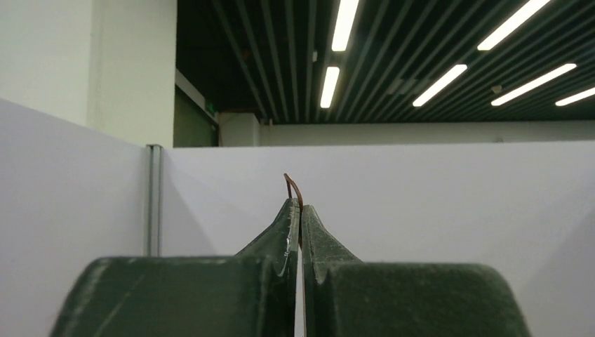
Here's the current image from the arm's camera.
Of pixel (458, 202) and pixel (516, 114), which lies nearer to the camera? Pixel (458, 202)
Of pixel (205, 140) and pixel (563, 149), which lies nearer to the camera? Pixel (563, 149)
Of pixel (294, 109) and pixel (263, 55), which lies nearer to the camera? Pixel (263, 55)
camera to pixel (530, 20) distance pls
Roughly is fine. Approx. 8 ft
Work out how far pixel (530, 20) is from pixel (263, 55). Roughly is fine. Approx. 8 ft
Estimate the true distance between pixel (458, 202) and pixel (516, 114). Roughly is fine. Approx. 15 ft
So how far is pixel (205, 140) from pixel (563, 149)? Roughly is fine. Approx. 11 ft
